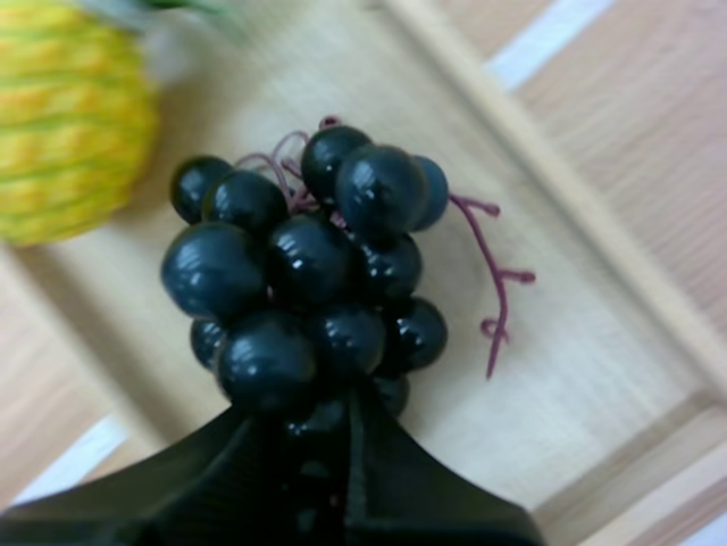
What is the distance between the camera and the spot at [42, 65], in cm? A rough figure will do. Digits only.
10
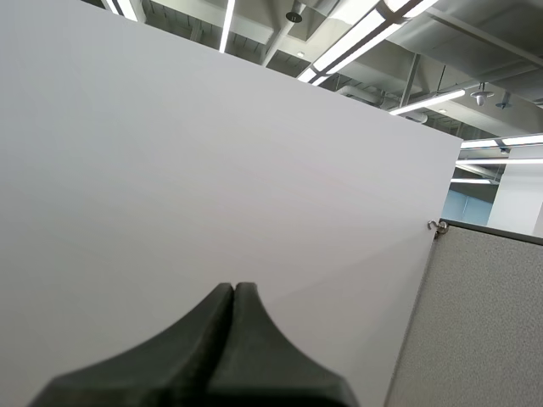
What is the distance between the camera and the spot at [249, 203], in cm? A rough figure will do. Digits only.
49
